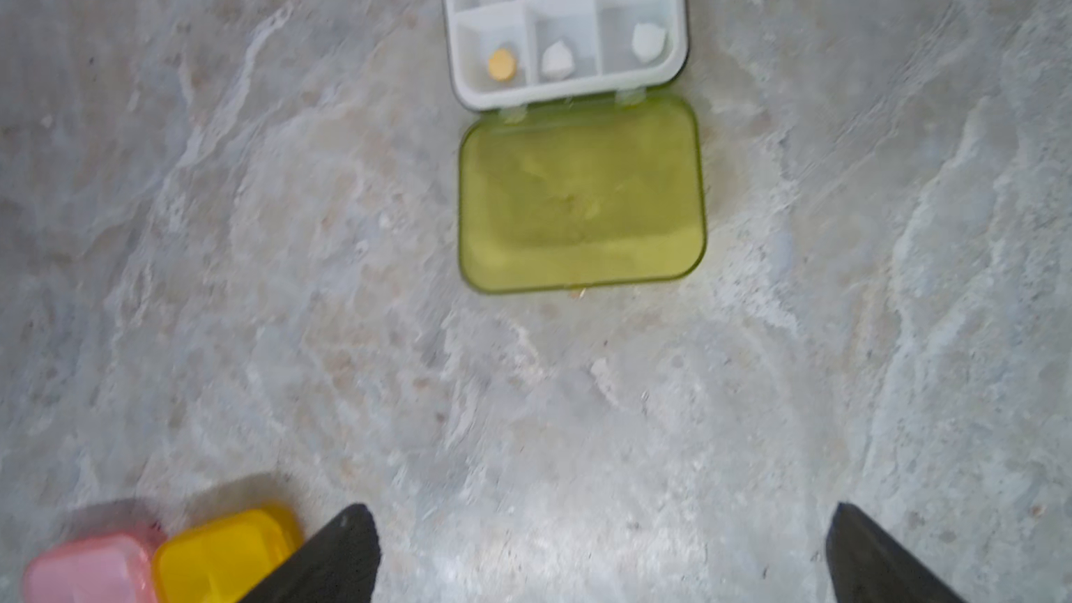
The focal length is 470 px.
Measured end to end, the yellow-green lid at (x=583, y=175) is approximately 106mm.
